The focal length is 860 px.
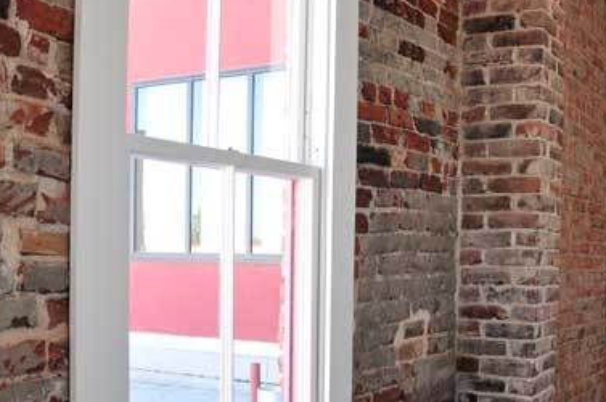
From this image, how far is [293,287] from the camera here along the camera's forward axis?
9.04ft

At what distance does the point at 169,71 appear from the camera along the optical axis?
2205 millimetres

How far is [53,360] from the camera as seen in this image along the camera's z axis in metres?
1.84

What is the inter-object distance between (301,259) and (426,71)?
3.56 ft

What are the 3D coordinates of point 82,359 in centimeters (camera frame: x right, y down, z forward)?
(-47, 34, 187)

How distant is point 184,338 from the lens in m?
2.26

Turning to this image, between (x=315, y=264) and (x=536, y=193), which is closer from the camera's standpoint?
(x=315, y=264)

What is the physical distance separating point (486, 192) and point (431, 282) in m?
0.47

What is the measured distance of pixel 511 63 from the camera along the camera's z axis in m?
3.59

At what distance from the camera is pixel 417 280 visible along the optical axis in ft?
11.0

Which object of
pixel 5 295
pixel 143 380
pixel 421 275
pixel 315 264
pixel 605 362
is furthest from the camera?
pixel 605 362

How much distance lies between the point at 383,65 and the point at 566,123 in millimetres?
1766

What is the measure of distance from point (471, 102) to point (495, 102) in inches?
4.1

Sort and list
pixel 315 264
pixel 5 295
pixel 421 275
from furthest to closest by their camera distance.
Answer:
pixel 421 275 > pixel 315 264 > pixel 5 295

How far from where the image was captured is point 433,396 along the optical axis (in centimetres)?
344

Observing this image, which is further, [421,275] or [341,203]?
[421,275]

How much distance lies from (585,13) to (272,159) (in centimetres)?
301

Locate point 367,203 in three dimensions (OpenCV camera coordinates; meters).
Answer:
(0.23, 0.01, 3.02)

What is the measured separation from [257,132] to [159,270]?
0.59m

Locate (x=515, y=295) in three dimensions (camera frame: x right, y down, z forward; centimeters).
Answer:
(88, 39, 353)

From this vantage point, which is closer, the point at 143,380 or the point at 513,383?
the point at 143,380

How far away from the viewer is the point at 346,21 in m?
2.83

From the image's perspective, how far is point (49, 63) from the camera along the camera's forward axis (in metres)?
1.84
